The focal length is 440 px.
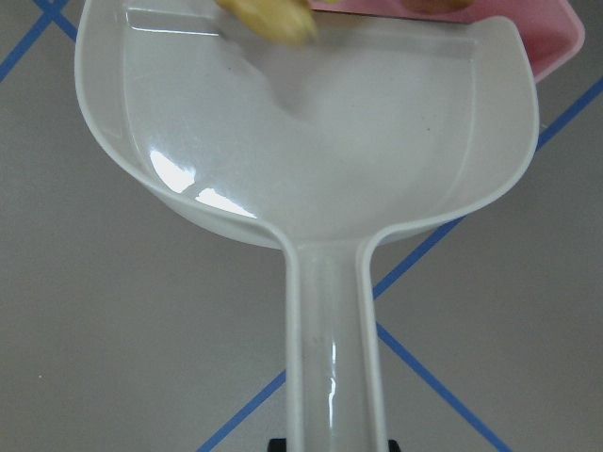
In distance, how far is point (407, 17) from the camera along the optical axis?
279mm

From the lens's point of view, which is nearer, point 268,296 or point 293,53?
point 293,53

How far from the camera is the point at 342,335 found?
152 millimetres

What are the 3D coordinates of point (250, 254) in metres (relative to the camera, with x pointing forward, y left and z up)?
(0.427, 0.050, -0.025)

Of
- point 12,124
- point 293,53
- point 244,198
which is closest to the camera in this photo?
point 244,198

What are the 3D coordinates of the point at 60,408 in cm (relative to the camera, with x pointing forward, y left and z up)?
(46.3, 25.6, -19.1)

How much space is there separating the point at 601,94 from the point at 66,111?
48.9 centimetres

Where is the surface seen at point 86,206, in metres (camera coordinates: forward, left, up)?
(0.423, 0.208, 0.021)

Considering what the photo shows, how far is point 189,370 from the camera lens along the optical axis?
17.71 inches

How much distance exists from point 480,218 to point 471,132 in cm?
18.6

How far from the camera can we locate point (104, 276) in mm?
436

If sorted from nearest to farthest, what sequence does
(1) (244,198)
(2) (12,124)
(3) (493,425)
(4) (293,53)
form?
(1) (244,198) < (4) (293,53) < (2) (12,124) < (3) (493,425)

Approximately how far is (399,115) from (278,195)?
3.35 inches

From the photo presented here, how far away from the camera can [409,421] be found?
451 millimetres

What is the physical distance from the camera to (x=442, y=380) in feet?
1.454

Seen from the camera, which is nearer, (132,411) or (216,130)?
(216,130)

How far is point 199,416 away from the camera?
1.505 feet

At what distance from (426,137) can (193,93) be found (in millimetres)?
131

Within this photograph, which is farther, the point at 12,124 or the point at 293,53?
the point at 12,124

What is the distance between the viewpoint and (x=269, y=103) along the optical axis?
24.2 centimetres

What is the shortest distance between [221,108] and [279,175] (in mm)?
48

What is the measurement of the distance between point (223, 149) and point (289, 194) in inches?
1.67

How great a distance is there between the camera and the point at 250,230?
16.3cm
